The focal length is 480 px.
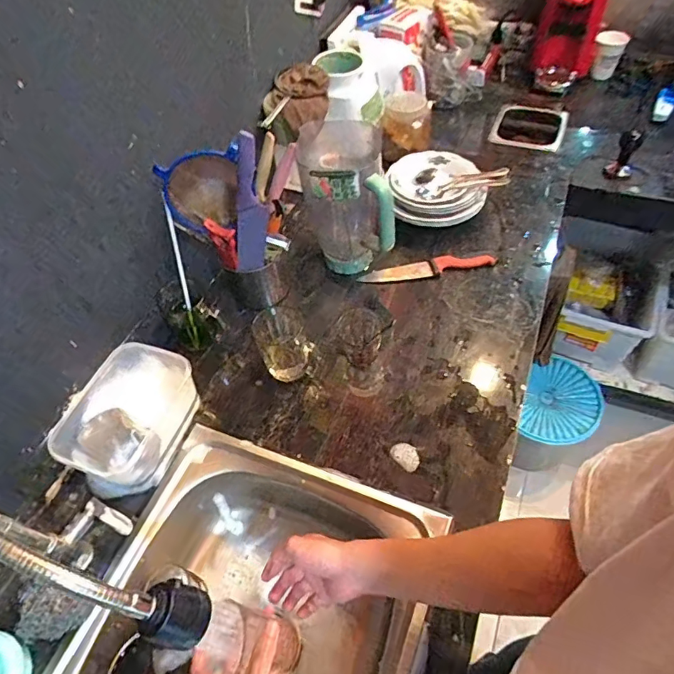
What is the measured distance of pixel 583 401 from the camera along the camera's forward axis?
140.0 cm

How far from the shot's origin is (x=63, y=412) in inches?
26.94

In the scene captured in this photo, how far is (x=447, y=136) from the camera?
1187 millimetres

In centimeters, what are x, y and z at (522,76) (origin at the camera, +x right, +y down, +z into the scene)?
(47.8, -67.2, 125.0)

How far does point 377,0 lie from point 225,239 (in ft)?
2.98

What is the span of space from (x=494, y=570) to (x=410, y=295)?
521mm

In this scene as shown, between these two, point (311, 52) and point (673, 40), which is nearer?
point (311, 52)

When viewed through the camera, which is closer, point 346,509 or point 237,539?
point 346,509

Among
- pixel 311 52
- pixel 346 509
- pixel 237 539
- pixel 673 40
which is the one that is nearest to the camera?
pixel 346 509

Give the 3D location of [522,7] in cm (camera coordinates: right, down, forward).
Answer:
(47.3, -84.1, 123.7)

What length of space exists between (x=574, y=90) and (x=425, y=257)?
27.97 inches

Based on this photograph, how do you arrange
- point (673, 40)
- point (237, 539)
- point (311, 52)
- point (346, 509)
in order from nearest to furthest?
point (346, 509), point (237, 539), point (311, 52), point (673, 40)

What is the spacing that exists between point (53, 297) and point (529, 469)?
141.7 centimetres

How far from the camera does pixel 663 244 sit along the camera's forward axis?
142.4 centimetres

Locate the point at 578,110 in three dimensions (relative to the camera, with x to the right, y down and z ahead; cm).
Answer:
(60.0, -56.1, 120.3)

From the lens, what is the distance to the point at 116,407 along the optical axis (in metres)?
0.73

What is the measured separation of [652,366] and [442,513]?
1.10 metres

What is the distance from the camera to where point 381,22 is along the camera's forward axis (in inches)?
44.60

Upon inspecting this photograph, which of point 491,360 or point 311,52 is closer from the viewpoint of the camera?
point 491,360

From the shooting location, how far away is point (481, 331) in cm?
82.8

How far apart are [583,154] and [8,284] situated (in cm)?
113.5

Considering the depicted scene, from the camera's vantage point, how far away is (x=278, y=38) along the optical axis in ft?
3.07

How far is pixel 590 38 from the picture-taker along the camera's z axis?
1.18 m
